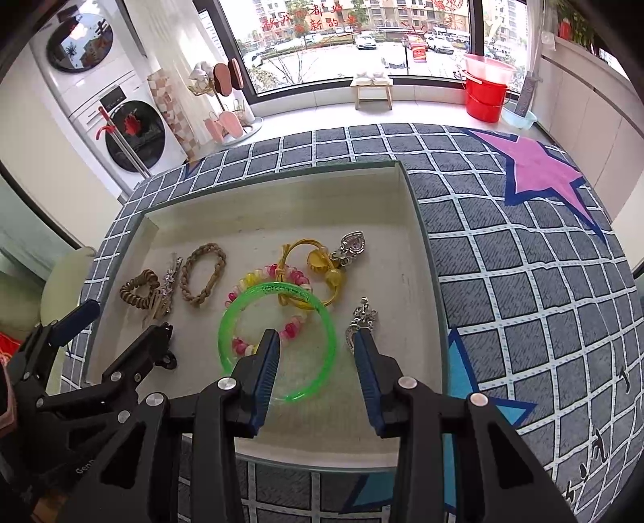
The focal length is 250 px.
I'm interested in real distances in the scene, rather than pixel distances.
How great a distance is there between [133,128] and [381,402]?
1734 mm

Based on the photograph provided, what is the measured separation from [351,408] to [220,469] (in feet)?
0.342

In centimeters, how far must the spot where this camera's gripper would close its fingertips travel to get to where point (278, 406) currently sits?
5.4

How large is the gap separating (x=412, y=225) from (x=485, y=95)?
1690mm

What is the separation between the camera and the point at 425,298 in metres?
0.144

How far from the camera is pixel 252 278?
182mm

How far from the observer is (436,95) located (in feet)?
4.218

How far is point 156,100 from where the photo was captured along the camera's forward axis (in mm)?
1086

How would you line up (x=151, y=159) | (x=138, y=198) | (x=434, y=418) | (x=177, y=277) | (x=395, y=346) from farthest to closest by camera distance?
(x=151, y=159)
(x=138, y=198)
(x=177, y=277)
(x=395, y=346)
(x=434, y=418)

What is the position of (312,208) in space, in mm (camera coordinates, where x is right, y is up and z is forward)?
(-3, 58, 211)

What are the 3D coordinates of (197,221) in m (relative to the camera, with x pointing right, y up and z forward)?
(-0.125, 0.056, 0.238)

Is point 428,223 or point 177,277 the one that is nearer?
point 428,223

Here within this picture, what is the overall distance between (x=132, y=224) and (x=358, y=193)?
33.4 cm

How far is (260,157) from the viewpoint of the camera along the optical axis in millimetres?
287

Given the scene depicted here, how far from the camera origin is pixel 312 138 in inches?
11.19

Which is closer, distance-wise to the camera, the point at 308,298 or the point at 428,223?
the point at 308,298

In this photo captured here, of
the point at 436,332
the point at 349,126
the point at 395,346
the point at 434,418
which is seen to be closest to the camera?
the point at 434,418

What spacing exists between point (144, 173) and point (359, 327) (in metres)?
1.308

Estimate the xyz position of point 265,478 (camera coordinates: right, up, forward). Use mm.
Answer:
(-32, -132, 117)

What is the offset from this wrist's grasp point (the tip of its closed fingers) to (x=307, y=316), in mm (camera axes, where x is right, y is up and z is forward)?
(-6, 9, 35)

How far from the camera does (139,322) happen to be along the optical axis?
0.653ft

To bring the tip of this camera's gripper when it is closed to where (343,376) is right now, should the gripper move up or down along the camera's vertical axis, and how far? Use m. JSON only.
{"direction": "down", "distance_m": 0.026}

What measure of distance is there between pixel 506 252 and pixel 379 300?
0.117 metres

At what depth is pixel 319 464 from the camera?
0.093 m

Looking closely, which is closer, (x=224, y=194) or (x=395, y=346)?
(x=395, y=346)

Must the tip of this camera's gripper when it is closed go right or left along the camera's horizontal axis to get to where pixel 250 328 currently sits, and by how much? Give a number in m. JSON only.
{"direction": "left", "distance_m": 0.047}

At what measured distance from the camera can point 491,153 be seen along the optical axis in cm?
21.3
